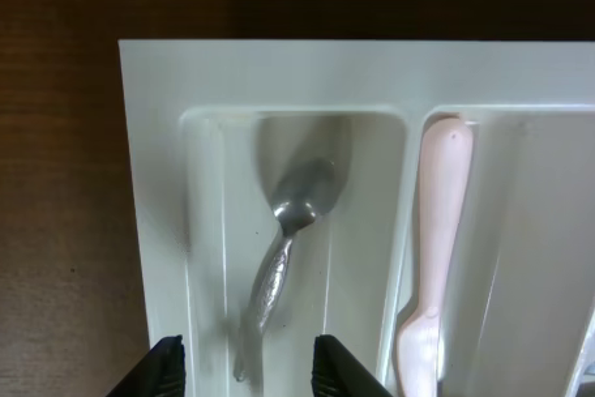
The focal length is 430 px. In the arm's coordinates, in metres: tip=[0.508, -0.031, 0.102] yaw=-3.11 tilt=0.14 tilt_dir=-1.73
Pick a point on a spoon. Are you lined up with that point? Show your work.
Spoon: pixel (307, 192)
Spot straight below the gripper: (244, 208)
Gap right in the picture: about 0.028 m
Gap up in the picture: about 0.009 m
Picture right, in the arm's axes = (cos(yaw), sin(yaw)) = (cos(-3.11), sin(-3.11)) = (-1.000, -0.032)
Picture up, in the arm's axes = (-sin(yaw), cos(yaw)) = (0.032, -1.000)
Move = gap right * picture right + gap up * picture up = 0.028 * (-1.000, -0.032) + 0.009 * (0.032, -1.000) = (-0.028, -0.010) m
Target = tip + move = (0.508, -0.031) + (-0.028, -0.010) = (0.480, -0.041) m
Distance to move = sqrt((-0.028)^2 + (-0.010)^2) = 0.030 m
Lined up (within 0.02 m)? 0.030 >= 0.02, so no
